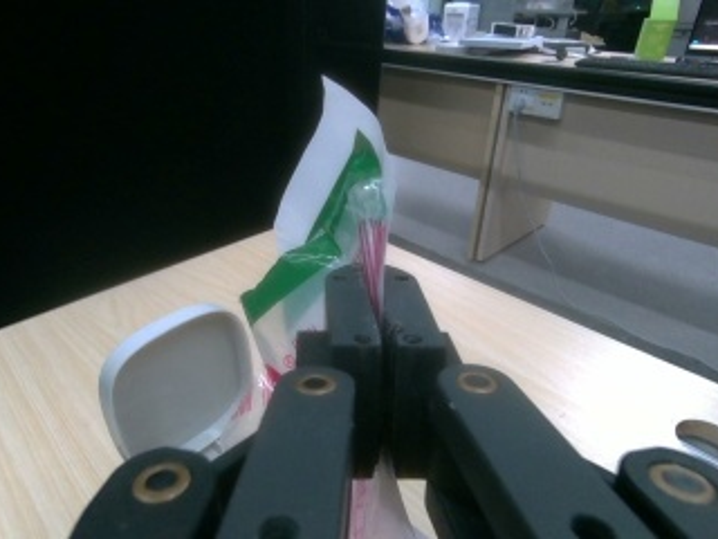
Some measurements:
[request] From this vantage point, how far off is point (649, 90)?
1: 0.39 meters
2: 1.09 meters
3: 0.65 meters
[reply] 2
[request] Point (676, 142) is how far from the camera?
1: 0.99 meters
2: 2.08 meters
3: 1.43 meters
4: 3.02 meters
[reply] 3
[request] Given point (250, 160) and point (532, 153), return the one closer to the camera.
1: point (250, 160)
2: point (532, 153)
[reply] 1
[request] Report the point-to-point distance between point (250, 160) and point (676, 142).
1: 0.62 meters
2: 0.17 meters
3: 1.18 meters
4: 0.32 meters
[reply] 3
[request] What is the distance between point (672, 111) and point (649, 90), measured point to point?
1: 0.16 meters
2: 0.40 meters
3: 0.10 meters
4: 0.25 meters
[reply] 2
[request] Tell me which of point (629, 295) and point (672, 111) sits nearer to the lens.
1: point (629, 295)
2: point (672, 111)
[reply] 2
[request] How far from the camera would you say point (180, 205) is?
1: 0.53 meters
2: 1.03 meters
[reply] 2
